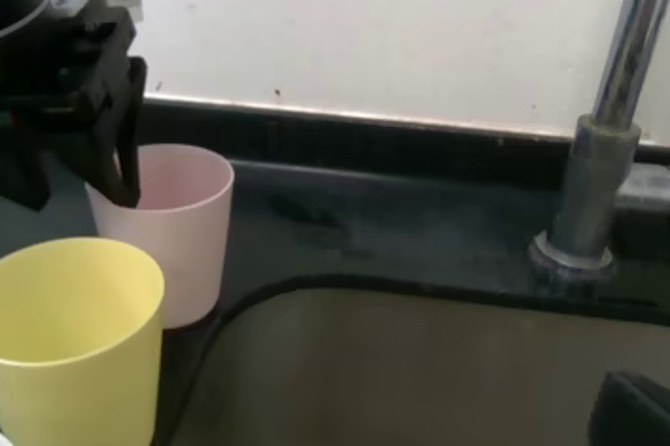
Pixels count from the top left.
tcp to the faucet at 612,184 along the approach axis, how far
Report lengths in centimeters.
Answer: Estimated 26.8 centimeters.
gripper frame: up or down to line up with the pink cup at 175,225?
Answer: In the end effector's frame, pointing straight at the pink cup at 175,225 requires the gripper to move down.
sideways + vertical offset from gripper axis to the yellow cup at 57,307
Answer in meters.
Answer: The gripper should go 0.106 meters to the left and 0.104 meters down.
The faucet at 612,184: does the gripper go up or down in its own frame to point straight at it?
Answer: In the gripper frame, pointing straight at the faucet at 612,184 requires the gripper to move down.
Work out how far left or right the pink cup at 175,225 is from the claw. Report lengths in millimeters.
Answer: Probably 61 millimeters to the left.
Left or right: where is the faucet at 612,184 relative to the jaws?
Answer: Right, as far as I can tell.
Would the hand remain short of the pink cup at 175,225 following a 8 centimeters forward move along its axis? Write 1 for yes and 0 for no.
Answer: 1
